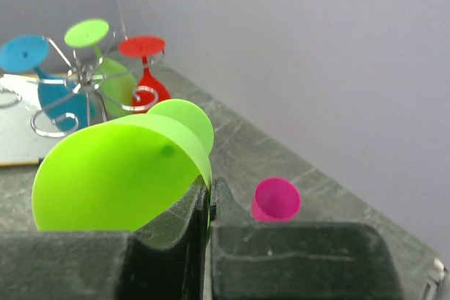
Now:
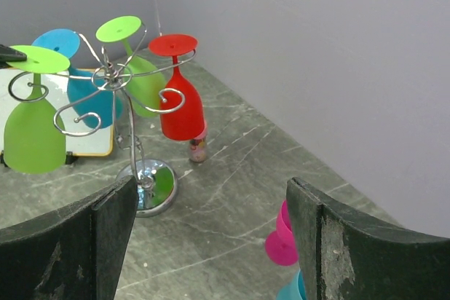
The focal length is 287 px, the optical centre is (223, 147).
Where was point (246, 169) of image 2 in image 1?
[220, 162]
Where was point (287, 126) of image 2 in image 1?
[256, 119]
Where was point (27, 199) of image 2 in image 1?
[0, 209]
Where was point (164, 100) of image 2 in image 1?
[139, 99]
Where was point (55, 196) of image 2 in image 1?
[30, 204]
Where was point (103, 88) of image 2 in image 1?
[77, 91]
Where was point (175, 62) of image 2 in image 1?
[145, 64]
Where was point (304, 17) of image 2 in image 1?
[263, 16]
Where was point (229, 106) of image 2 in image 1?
[199, 104]
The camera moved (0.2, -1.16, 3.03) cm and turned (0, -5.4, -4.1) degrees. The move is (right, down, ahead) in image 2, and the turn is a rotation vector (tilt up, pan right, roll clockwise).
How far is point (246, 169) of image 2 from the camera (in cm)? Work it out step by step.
In image 1: (220, 162)
Lens distortion: small
Without the rotation = (220, 162) rotated by (0, 5.4, 4.1) degrees = (246, 163)
Shift in y = 163 − 169 = -6 px, too small to triangulate
Depth by eye ≈ 71.0 cm
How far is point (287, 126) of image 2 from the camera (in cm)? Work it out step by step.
In image 1: (256, 119)
Lens distortion: small
Without the rotation = (256, 119) rotated by (0, 5.4, 4.1) degrees = (286, 122)
Shift in y = 122 − 126 = -4 px, too small to triangulate
Depth by eye ≈ 77.1 cm
